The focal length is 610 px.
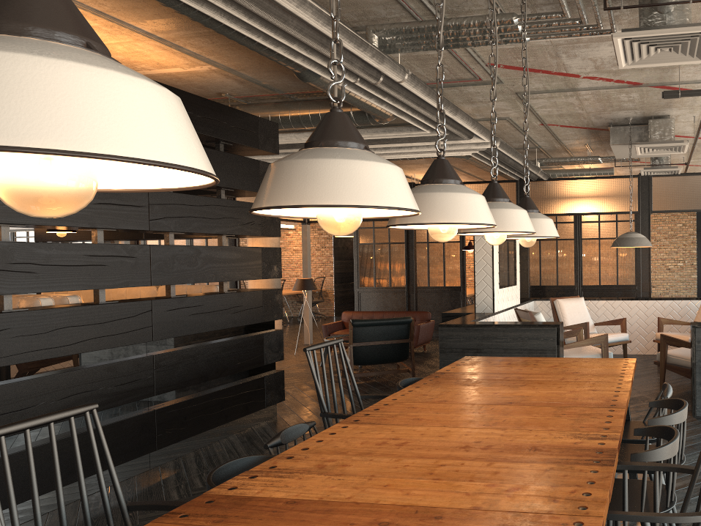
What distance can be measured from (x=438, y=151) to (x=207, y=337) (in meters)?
3.81

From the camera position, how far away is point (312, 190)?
50.6 inches

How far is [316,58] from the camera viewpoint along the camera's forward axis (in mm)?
4109

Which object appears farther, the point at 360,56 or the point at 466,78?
the point at 466,78

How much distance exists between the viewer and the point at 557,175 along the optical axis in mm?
10021

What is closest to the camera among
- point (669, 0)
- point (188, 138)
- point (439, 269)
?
point (188, 138)

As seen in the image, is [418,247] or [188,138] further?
[418,247]

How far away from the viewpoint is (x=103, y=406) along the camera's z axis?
15.0 feet

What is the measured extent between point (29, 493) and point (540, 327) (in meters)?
3.70

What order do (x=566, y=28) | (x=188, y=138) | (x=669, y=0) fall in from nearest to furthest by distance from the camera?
(x=188, y=138)
(x=669, y=0)
(x=566, y=28)

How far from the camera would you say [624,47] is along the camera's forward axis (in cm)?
343

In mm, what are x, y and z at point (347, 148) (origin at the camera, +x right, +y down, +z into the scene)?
(-2, -243, 1367)

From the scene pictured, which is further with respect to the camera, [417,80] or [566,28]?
[417,80]

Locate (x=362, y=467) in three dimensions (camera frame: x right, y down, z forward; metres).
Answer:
(0.04, 0.65, 2.02)

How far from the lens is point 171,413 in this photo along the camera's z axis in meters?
5.04

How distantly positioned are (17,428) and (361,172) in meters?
1.27

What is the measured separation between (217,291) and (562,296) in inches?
258

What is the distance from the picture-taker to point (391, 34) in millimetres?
3986

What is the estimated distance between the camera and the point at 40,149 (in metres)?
0.69

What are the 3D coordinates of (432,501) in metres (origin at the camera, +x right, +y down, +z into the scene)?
(0.22, 0.65, 1.67)

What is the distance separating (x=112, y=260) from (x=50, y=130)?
4118 millimetres

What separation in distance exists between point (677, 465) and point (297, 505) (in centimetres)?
123

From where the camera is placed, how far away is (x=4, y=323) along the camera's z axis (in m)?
4.05
